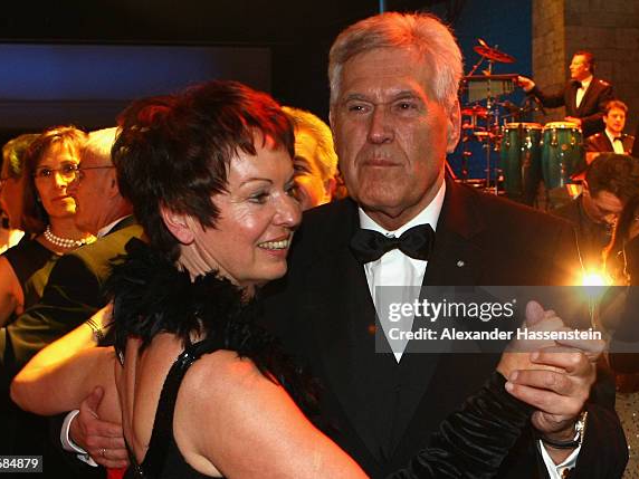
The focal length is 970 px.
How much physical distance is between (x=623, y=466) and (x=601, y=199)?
4.15m

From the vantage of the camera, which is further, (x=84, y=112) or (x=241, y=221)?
(x=84, y=112)

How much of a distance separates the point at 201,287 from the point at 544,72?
10982 millimetres

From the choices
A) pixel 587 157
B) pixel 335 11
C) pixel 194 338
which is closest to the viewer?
pixel 194 338

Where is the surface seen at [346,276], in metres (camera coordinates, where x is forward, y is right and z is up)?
(2.53, 0.07, -0.10)

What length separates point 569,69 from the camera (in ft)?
38.5

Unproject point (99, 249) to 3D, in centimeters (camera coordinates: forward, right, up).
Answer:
(295, -67, -3)

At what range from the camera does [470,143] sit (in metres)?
13.1

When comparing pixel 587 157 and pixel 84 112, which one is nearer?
pixel 587 157

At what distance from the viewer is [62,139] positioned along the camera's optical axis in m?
4.13

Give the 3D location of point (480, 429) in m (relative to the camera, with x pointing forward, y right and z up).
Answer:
(1.85, 0.31, -0.36)

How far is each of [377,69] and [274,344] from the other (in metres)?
0.96

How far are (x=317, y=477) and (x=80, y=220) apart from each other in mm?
2058

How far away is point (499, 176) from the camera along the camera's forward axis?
38.4ft

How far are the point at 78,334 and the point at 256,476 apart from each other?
0.93m

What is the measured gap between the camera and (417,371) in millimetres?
2335

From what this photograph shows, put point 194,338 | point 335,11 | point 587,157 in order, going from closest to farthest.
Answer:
point 194,338 < point 587,157 < point 335,11

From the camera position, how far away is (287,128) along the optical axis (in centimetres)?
203

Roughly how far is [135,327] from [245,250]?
280 mm

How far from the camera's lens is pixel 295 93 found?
1534cm

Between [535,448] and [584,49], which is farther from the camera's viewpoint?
[584,49]

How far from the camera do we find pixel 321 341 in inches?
95.8

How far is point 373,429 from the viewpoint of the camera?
7.60ft
